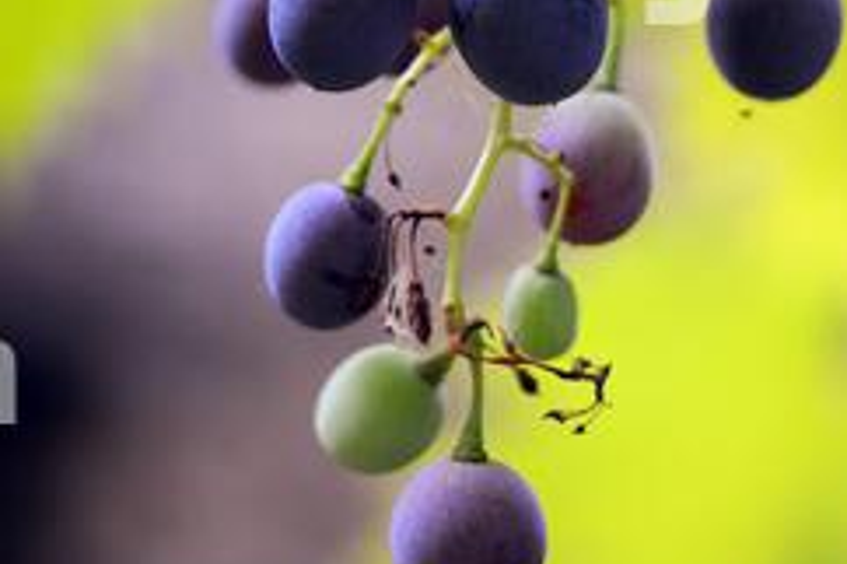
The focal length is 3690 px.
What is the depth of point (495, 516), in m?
0.307
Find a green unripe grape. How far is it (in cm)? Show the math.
Pixel: (379, 411)
Opposite edges: (330, 457), (418, 373)
Apparent size = √((418 − 330)² + (457 − 373)²) = 122 px
Physical size ≈ 1.0 cm
Depth = focal length × physical size ÷ apparent size = 3690 × 1.0 ÷ 122 = 30.2 cm
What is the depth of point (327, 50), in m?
0.298
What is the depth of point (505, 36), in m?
0.289
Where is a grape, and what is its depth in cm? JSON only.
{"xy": [530, 12], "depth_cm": 28.8}
